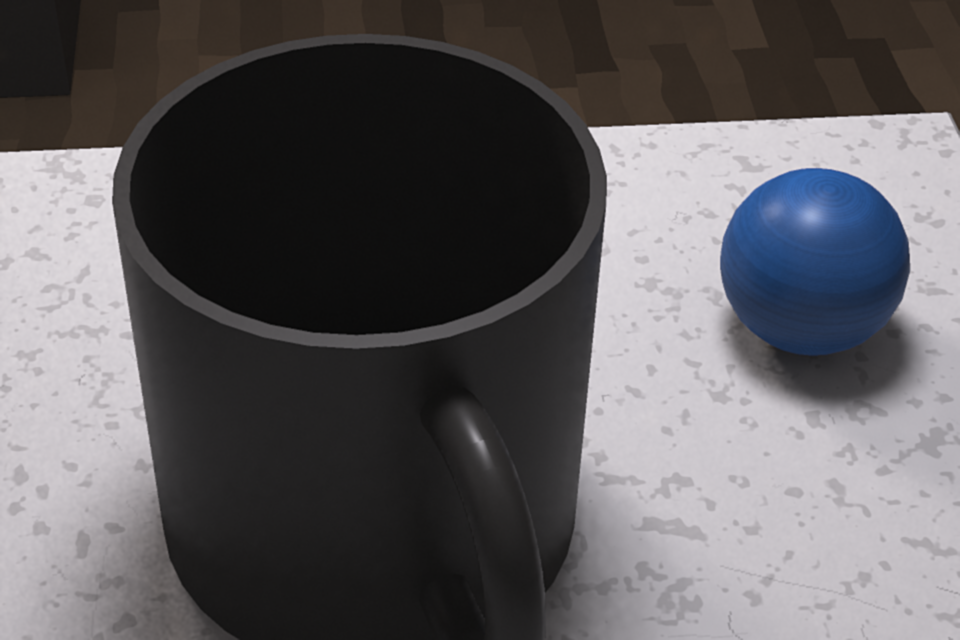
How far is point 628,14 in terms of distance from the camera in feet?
6.692

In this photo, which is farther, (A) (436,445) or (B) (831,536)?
(B) (831,536)

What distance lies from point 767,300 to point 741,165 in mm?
82

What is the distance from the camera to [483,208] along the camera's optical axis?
14.11 inches

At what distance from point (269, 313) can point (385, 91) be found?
61mm

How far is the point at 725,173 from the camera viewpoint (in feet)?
1.491

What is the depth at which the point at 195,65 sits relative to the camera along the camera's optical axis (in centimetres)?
194.4

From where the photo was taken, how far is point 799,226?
1.243 ft

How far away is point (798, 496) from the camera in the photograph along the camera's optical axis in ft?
1.230

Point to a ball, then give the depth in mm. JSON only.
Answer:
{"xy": [815, 261], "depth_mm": 377}

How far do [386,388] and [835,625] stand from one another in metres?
0.120

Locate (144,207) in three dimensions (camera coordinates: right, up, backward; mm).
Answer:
(-62, 21, -320)

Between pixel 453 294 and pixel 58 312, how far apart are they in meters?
0.099

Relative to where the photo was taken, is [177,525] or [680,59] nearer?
[177,525]

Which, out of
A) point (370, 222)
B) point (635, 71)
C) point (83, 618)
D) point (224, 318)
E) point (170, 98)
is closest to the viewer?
point (224, 318)

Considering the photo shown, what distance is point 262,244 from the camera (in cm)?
36.5

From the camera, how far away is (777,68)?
196.9 centimetres

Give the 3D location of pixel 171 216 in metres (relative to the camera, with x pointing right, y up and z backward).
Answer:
(-0.059, 0.020, -0.335)
